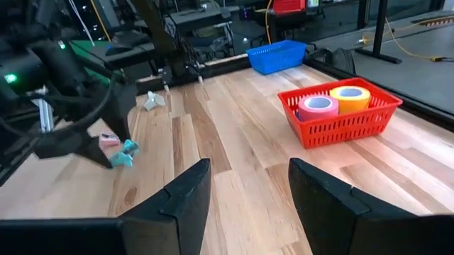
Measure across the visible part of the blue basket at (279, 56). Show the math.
Real span ≈ 16.0 cm
Edge pixels: (251, 63), (304, 50)
Apparent span = sqrt((304 - 251)^2 + (63 - 50)^2) = 55 px
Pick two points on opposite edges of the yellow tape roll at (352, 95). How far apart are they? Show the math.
Real span ≈ 4.8 cm
Edge pixels: (338, 100), (369, 95)
Apparent span = sqrt((369 - 338)^2 + (100 - 95)^2) = 31 px
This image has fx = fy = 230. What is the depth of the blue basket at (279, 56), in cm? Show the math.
Distance from the camera = focal length * real span / apparent span = 230 * 16.0 / 55 = 66.9 cm
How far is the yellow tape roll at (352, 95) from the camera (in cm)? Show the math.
Distance from the camera = focal length * real span / apparent span = 230 * 4.8 / 31 = 35.6 cm
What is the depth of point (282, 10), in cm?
237.4
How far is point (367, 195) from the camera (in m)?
0.07
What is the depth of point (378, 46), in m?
3.07
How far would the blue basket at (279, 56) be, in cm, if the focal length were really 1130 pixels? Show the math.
Distance from the camera = focal length * real span / apparent span = 1130 * 16.0 / 55 = 328.7 cm
